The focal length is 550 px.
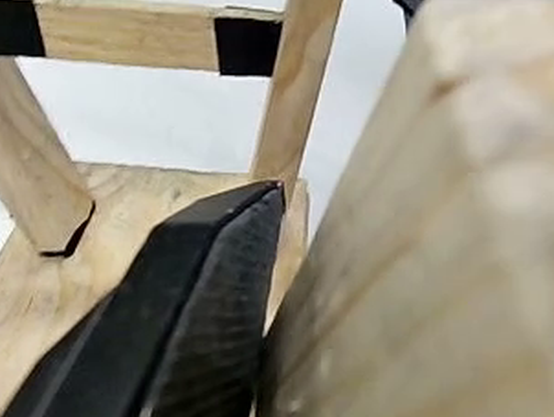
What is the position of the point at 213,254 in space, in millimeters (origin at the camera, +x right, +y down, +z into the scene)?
(-7, 5, 71)

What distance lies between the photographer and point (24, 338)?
0.880 ft

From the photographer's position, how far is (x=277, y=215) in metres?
0.09

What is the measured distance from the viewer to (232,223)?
3.00 inches

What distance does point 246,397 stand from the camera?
80mm

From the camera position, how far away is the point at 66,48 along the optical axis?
0.22 m

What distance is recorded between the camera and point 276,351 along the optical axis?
0.283 ft

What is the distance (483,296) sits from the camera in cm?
5.9

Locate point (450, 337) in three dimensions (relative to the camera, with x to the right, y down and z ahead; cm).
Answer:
(2.0, 1.5, 6.2)

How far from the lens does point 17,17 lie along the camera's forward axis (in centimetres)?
21.7

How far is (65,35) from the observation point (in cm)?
21.9

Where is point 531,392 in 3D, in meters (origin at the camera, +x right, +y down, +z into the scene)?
(0.025, 0.018, 0.052)
